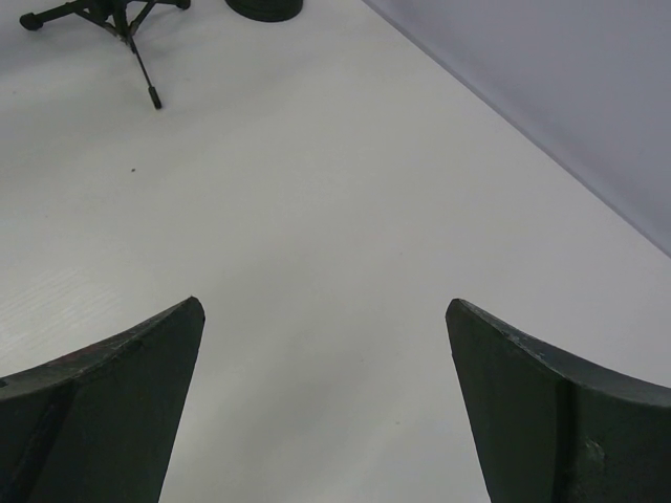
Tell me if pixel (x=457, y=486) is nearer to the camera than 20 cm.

no

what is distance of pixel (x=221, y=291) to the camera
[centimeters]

37.8 cm or so.

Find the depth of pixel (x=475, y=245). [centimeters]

It's 45.5 cm away.

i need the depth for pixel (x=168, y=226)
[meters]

About 0.398 m.

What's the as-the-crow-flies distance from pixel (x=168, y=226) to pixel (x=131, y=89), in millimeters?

Approximately 191 mm.

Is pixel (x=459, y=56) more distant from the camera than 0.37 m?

yes

